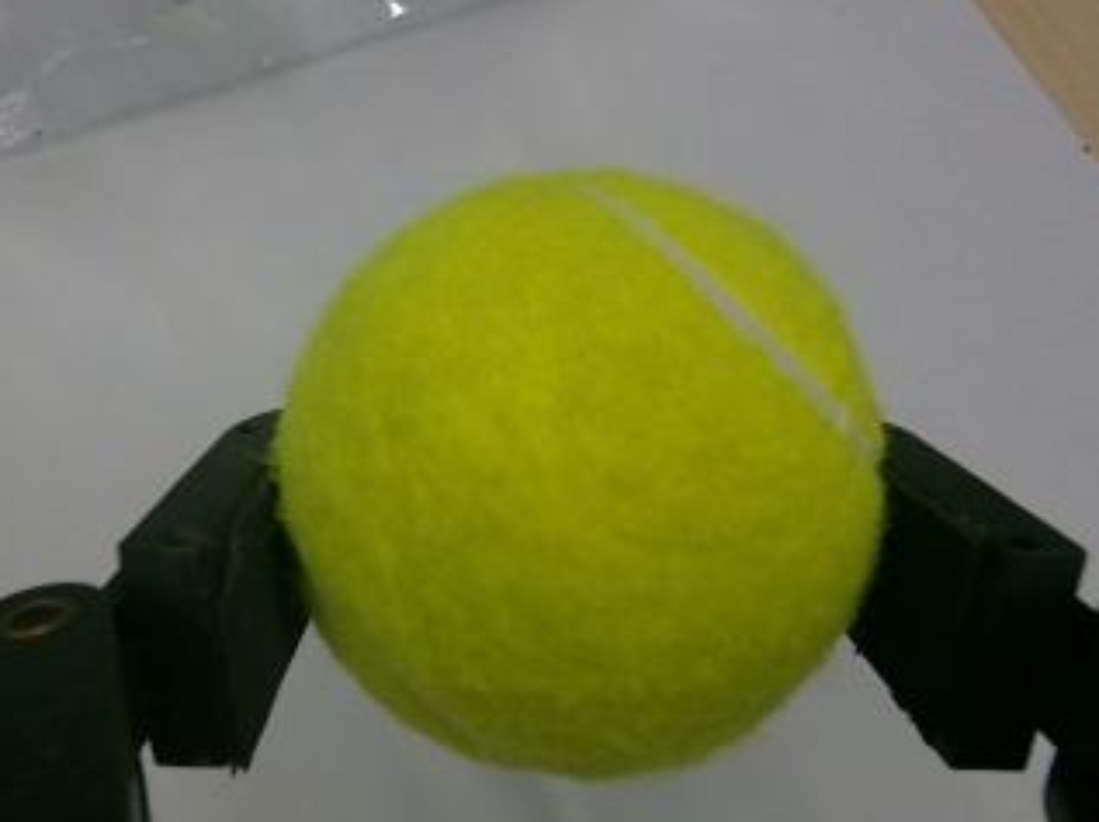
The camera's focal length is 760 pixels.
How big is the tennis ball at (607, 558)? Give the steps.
Actual size ≈ 5.8 cm
Edge pixels: (499, 186), (668, 768)
Size in pixels = √((668 - 499)² + (768 - 186)²) = 606 px
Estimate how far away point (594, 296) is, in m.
0.066
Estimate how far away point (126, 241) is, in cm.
20.6
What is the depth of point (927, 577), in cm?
7.6
